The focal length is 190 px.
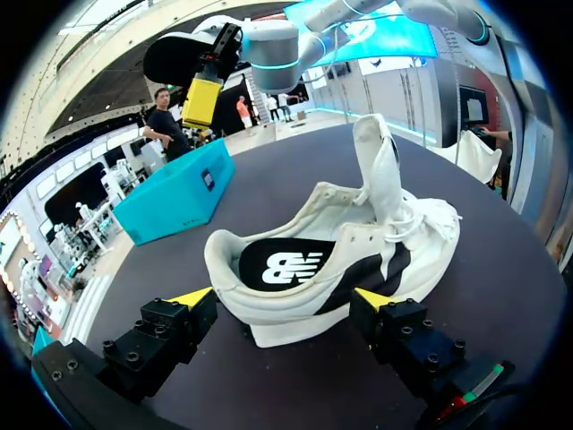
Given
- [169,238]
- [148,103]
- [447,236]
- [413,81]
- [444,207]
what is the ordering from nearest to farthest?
[447,236]
[444,207]
[169,238]
[413,81]
[148,103]

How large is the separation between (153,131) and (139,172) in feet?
19.64

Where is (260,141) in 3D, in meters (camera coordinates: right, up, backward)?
(-0.687, 2.178, -4.927)

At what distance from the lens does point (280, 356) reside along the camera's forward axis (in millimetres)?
156

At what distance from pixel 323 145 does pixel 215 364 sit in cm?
69.4

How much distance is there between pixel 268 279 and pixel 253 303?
1.16 inches

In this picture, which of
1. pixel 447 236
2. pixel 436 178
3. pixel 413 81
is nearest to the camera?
pixel 447 236

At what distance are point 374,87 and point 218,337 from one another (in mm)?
4979

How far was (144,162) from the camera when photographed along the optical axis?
5739 millimetres

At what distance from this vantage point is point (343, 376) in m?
0.12

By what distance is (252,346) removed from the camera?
17.2cm

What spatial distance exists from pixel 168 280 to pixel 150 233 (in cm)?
22.0

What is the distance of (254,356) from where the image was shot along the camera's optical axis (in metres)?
0.16

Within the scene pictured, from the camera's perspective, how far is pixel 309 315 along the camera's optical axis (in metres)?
0.14

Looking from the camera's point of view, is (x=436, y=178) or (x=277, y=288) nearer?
(x=277, y=288)

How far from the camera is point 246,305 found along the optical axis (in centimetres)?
13.4

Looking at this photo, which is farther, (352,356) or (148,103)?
(148,103)

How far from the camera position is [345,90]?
4.58m

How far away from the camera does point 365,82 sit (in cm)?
347.9

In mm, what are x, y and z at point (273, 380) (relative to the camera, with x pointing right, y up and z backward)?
(-11, -156, -135)

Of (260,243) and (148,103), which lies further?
(148,103)

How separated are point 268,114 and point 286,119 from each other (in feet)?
2.61

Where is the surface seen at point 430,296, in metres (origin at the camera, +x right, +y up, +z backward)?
(0.159, -0.085, -0.149)
